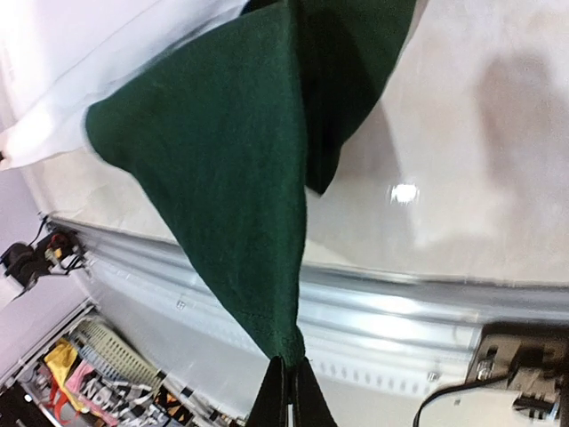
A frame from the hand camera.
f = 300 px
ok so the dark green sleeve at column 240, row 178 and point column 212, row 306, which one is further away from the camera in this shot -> point column 212, row 306
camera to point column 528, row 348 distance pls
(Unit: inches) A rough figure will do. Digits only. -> 5
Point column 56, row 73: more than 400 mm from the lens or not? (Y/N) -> N
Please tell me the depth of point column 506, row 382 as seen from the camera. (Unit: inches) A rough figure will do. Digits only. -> 6
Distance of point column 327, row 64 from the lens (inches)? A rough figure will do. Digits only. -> 5
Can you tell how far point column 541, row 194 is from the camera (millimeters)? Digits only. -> 101
